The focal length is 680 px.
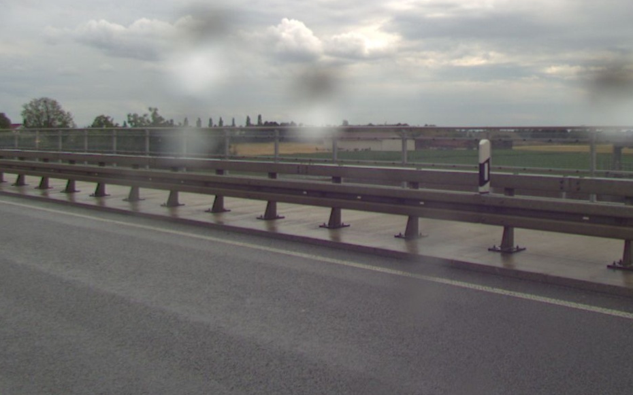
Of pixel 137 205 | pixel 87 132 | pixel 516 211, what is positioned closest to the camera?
pixel 516 211

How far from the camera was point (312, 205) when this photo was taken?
359 inches

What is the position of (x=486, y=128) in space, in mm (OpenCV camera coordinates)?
(2818, -1107, 10985)

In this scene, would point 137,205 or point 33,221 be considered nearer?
point 33,221

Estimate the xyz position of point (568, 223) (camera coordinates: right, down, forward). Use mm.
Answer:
(2438, 248, 6462)

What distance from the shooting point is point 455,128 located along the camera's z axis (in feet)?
37.6

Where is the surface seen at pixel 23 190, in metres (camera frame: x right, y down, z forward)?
(-6.50, -0.19, 15.81)

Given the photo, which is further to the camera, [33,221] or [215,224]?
[33,221]

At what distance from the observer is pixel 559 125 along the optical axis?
10.1 meters

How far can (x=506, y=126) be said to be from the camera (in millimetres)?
10804

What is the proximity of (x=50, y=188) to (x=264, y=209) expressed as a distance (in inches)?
273

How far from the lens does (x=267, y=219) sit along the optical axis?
997 cm

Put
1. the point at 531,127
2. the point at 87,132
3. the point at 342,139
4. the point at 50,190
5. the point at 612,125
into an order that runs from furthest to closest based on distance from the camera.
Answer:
the point at 87,132
the point at 50,190
the point at 342,139
the point at 531,127
the point at 612,125

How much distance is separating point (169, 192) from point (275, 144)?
3.52 meters

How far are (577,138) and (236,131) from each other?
8.31 metres

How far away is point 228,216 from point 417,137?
372 cm

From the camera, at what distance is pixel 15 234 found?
9.88 metres

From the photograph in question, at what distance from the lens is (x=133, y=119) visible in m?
74.8

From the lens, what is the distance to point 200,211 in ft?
37.5

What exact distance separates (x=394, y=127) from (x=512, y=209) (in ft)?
18.5

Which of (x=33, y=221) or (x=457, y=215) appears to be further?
(x=33, y=221)

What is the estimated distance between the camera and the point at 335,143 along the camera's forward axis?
13.6m

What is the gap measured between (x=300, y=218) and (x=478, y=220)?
347 centimetres
